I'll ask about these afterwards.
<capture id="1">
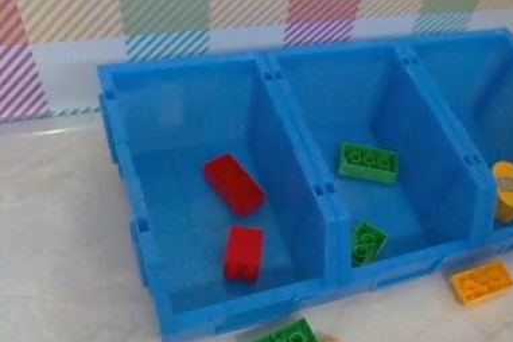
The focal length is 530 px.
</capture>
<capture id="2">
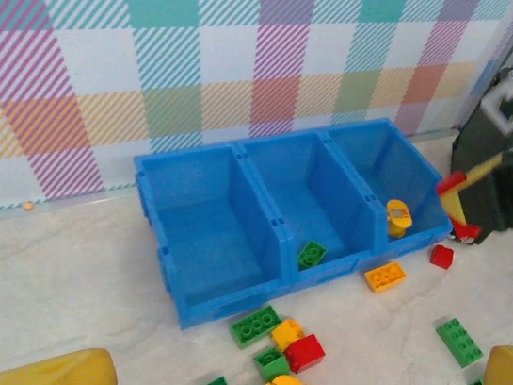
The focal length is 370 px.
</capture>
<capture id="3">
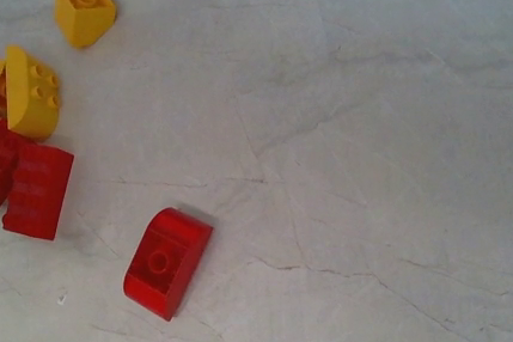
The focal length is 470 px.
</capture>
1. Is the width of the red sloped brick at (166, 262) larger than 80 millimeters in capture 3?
Nope.
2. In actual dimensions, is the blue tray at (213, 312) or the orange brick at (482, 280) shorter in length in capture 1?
The orange brick.
